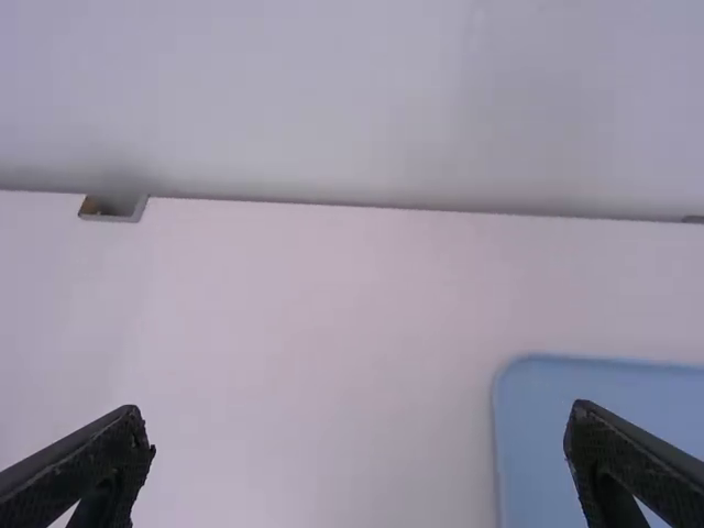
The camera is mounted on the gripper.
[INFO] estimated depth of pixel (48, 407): 32.9 centimeters.
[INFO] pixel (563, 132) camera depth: 35.0 centimeters.
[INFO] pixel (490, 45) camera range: 29.3 centimeters.
